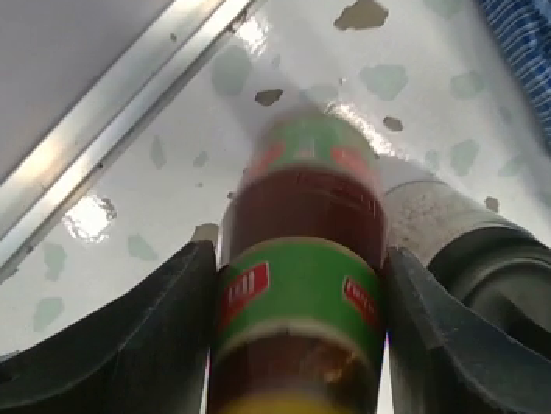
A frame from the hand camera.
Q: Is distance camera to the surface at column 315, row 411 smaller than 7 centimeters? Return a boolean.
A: false
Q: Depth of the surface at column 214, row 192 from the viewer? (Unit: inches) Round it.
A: 12
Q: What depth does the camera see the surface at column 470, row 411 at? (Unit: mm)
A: 62
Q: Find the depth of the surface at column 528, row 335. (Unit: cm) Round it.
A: 19
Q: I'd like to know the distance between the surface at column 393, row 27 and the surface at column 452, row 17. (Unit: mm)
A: 31
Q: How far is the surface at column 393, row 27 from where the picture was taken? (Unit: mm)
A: 286
